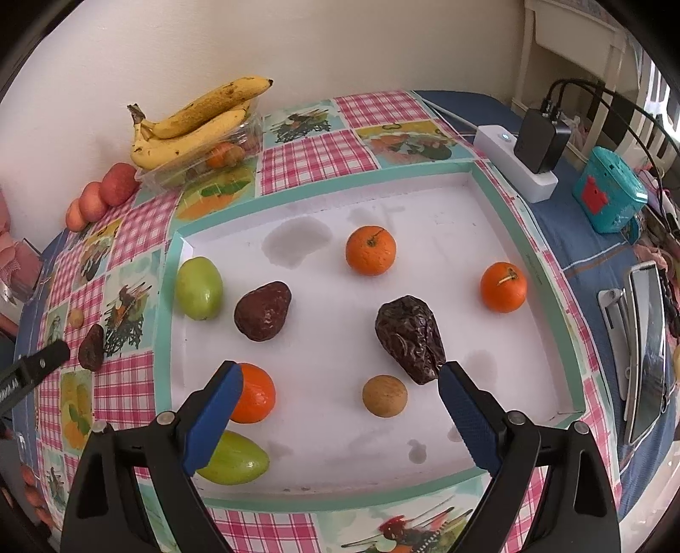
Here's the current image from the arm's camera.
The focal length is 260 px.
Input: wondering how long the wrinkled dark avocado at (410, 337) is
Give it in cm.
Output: Probably 5.4 cm.
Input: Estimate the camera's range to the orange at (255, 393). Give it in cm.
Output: Estimated at 14.1 cm.
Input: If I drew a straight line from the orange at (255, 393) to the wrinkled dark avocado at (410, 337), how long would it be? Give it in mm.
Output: 96 mm
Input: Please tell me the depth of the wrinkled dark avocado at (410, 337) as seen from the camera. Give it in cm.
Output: Approximately 14.2 cm.
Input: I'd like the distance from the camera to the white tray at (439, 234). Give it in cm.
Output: 20.2 cm, roughly.
